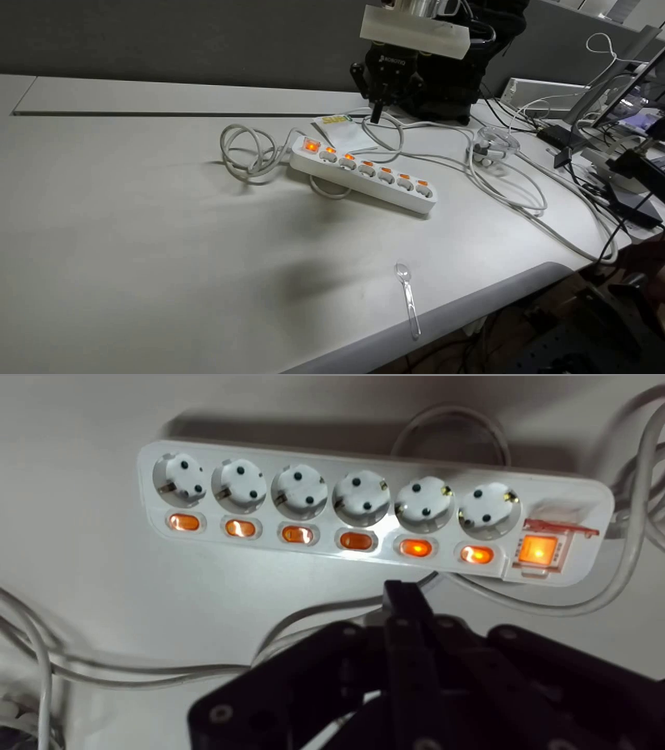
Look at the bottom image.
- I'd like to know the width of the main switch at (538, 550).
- Roughly 2.3 centimetres.
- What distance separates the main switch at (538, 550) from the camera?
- The depth is 26.0 centimetres.
